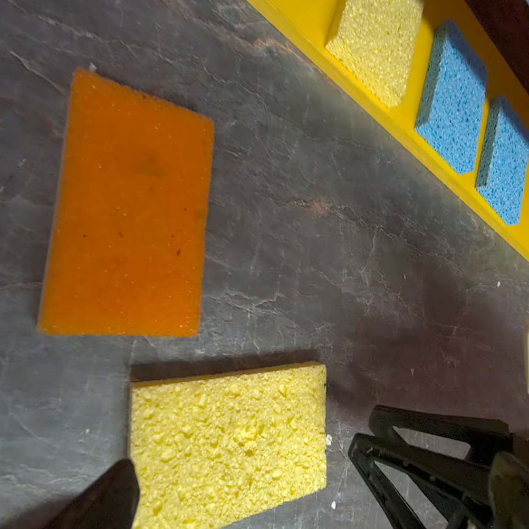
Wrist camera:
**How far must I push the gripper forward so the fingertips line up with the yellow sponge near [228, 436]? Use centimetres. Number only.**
7.9

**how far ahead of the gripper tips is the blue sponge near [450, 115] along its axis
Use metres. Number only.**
0.301

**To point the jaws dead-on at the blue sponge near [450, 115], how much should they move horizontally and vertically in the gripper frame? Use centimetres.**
right: 12.8, up: 6.0

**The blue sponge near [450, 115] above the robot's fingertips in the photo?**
yes

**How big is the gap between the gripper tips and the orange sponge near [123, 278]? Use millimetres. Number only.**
128

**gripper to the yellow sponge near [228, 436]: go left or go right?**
left

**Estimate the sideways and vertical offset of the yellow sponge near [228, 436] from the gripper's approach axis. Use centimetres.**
left: 4.9, down: 8.2

